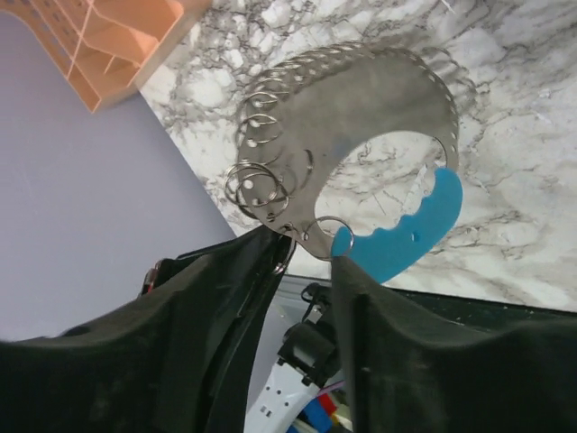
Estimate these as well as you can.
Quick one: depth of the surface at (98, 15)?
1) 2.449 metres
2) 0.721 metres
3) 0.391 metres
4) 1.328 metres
3
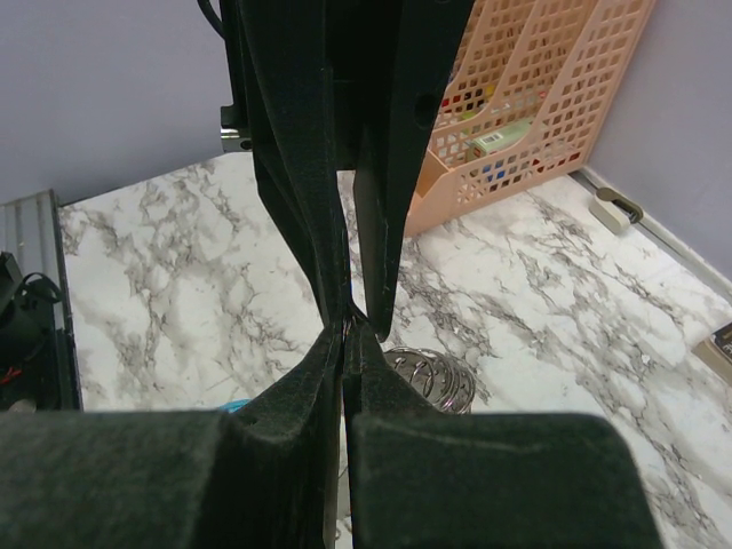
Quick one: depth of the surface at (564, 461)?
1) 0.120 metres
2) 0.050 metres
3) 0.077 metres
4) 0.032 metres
4
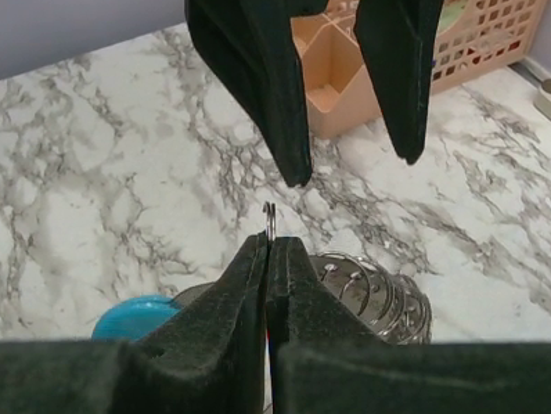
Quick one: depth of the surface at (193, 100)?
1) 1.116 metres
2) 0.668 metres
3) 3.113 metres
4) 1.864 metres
2
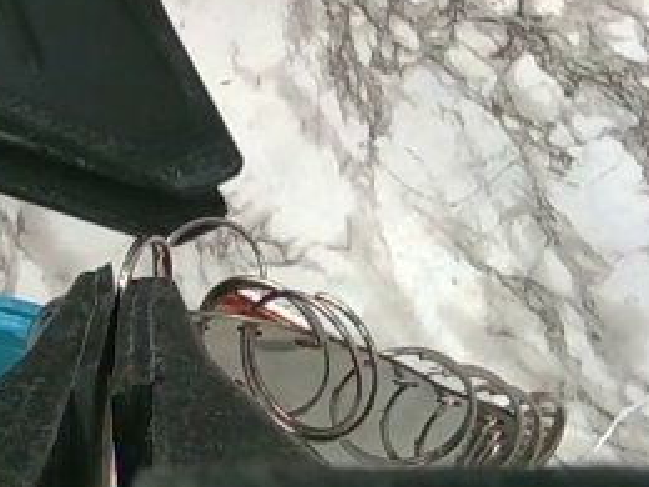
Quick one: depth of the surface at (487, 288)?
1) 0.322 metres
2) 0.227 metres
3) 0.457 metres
3
